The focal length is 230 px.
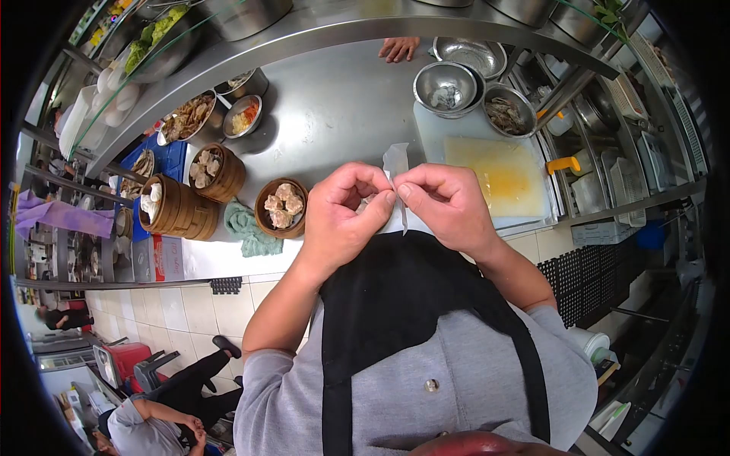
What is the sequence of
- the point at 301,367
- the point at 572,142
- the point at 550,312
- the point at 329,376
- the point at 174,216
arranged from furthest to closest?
the point at 572,142, the point at 174,216, the point at 550,312, the point at 301,367, the point at 329,376

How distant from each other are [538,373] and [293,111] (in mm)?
793

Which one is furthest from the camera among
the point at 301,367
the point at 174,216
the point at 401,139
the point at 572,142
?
the point at 572,142

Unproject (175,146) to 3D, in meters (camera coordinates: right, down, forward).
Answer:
(-1.186, -0.492, 1.036)

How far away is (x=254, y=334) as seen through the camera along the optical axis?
0.295 meters

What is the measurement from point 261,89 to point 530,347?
0.889m

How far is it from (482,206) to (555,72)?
5.328 ft

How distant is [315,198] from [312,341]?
155 millimetres

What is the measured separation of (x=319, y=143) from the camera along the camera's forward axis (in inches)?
23.94

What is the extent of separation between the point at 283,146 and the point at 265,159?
0.066 metres

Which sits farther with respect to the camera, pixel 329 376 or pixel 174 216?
pixel 174 216

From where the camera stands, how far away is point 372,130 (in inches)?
23.70

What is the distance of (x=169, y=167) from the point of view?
1.032 meters

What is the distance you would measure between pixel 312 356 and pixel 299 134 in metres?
0.583

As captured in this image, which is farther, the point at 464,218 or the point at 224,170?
the point at 224,170

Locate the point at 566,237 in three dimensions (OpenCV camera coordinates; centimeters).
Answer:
(158.6, 9.8, 132.8)

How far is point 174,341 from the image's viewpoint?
1462 millimetres

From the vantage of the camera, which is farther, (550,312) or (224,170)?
(224,170)

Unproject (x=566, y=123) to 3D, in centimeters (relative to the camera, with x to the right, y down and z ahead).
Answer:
(132.9, -67.0, 99.5)

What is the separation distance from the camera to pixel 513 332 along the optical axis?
181mm

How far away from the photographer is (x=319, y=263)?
243 millimetres

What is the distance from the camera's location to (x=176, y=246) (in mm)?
968

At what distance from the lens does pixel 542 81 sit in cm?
113.1
